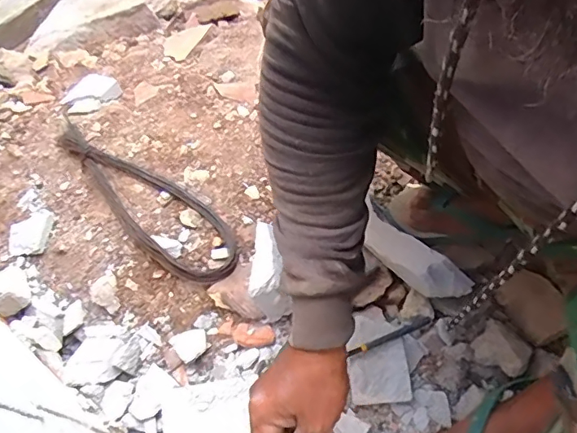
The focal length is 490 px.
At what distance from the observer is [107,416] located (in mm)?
711

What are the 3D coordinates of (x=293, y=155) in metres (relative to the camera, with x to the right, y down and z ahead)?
(0.004, -0.053, 0.421)

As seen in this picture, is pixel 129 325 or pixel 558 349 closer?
pixel 558 349

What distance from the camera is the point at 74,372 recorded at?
729 mm

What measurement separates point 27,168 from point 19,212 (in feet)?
0.313

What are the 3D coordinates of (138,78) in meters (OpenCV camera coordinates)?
(-0.311, -0.287, 1.021)

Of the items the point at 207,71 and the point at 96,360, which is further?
the point at 207,71

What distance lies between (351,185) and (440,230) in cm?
33.8

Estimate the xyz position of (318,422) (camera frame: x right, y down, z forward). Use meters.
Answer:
(0.026, 0.181, 0.431)

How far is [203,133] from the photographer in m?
0.903

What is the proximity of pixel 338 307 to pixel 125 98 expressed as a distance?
2.375 ft

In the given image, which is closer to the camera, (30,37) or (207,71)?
(207,71)

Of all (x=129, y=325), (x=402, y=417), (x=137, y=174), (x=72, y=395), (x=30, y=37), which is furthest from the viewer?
(x=30, y=37)

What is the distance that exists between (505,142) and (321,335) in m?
0.231

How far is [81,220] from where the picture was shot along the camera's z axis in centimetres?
85.4

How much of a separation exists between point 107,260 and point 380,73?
572 millimetres

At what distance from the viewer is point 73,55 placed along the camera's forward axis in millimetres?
1081

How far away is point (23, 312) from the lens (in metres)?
0.815

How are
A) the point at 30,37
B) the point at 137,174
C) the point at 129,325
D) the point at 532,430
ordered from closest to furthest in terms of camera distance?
the point at 532,430 → the point at 129,325 → the point at 137,174 → the point at 30,37

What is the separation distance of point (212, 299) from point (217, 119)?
36.3 centimetres

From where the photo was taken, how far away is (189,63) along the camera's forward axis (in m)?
1.036

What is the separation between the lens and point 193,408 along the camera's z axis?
63.0cm

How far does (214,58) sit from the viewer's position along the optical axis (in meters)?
1.038
